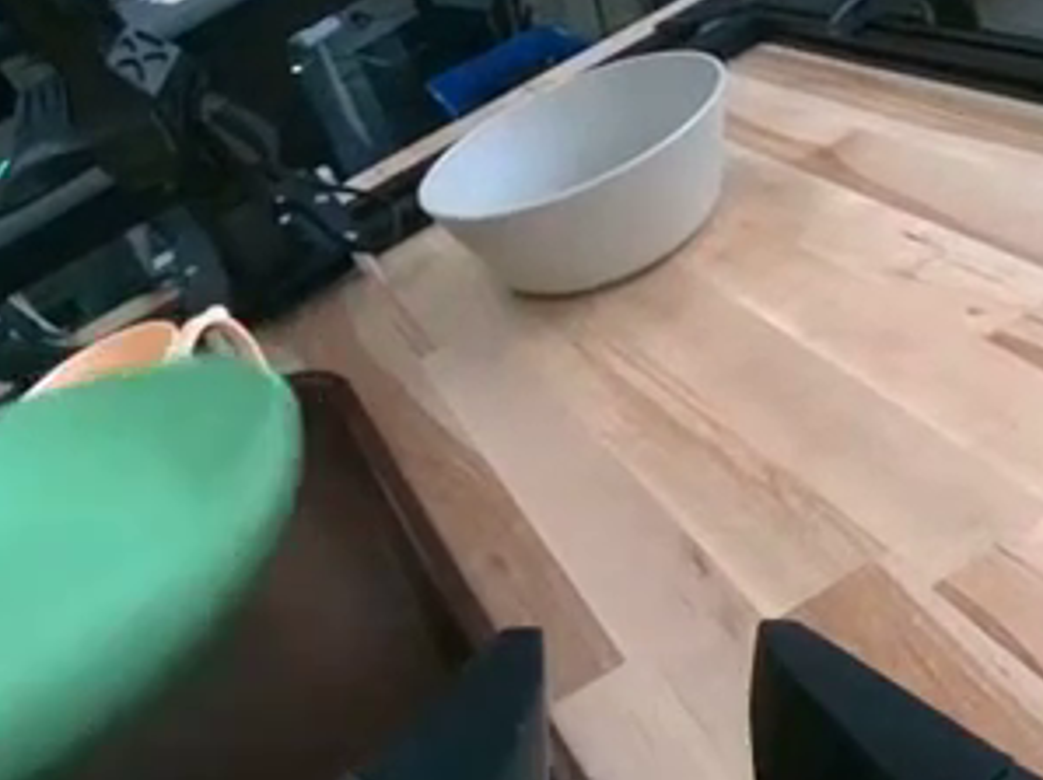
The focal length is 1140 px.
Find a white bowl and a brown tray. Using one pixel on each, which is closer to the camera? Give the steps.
White bowl: pixel (603, 222), depth ≈ 54.0 cm
Brown tray: pixel (355, 631), depth ≈ 43.6 cm
Comparison: 43.6 < 54.0
Answer: brown tray
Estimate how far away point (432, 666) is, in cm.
40.1
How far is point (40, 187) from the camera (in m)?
1.032
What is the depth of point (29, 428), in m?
0.422
